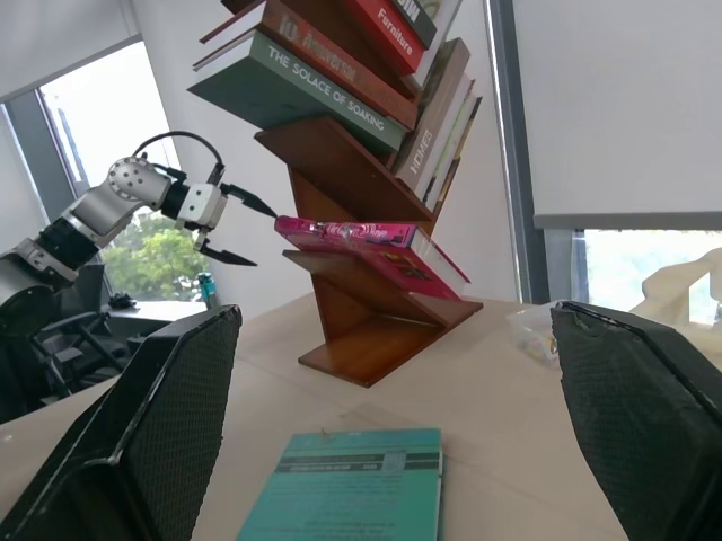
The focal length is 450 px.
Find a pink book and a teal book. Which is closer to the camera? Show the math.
Pink book: at (399, 250), depth: about 49.0 cm
Teal book: at (340, 485), depth: about 40.3 cm
Depths: 40.3 < 49.0
Closer: teal book
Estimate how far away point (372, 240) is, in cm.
49.7
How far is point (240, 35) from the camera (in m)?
0.45
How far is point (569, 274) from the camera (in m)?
0.96
